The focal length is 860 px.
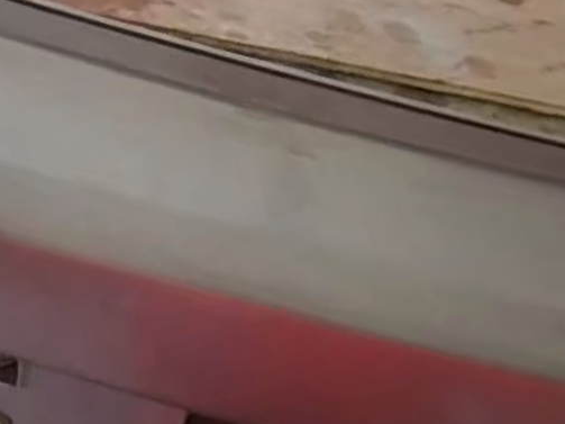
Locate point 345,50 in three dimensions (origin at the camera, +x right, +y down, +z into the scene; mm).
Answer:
(33, -90, 486)

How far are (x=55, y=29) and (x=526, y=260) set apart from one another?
0.250 m

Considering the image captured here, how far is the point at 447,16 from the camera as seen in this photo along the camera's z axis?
524 millimetres

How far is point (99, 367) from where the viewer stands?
1.319ft

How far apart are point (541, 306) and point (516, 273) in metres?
0.018

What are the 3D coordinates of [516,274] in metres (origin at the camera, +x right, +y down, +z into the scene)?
(0.102, 0.027, 0.424)

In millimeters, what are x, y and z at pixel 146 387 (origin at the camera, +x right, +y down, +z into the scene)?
(-66, 83, 415)

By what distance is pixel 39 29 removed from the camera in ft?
1.378

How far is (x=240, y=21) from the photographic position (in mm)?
481

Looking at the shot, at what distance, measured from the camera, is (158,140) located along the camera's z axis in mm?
415

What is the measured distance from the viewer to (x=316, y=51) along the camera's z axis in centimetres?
48.0

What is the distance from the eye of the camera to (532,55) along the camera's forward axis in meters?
0.518

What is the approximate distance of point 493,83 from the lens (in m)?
0.496

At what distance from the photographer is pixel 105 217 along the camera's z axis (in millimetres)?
401
